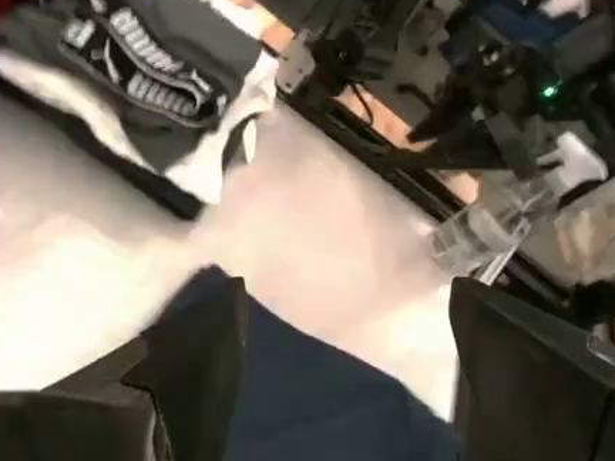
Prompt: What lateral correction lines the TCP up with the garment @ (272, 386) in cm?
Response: Estimate: 4.5cm left.

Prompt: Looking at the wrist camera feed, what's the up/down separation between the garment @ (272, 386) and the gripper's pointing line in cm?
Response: Moving 26.3cm down aligns it.

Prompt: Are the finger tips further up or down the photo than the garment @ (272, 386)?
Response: The finger tips are further up in the photo.

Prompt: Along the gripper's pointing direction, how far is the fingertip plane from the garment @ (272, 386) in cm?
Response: The garment @ (272, 386) is 28.6cm ahead.

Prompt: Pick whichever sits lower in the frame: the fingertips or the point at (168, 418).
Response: The point at (168, 418) is lower in the frame.

